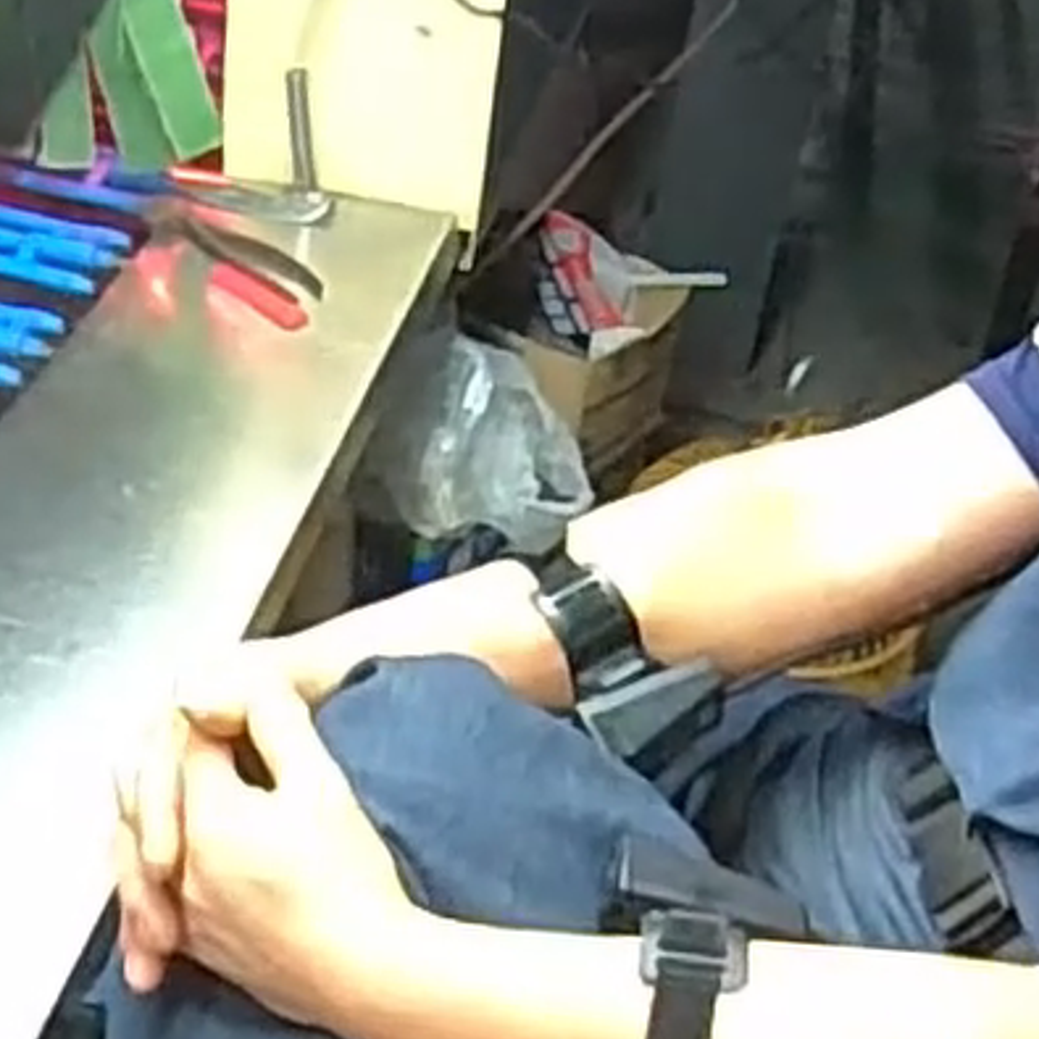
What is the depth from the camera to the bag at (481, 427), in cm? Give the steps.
Edge pixels: (444, 326), (444, 542)
Real span across the view: about 21.2 cm
Span in the image = 542 - 326 = 216 px
Focal length: about 1680 px
Depth = focal length * real span / span in the image = 1680 * 21.2 / 216 = 164.9 cm
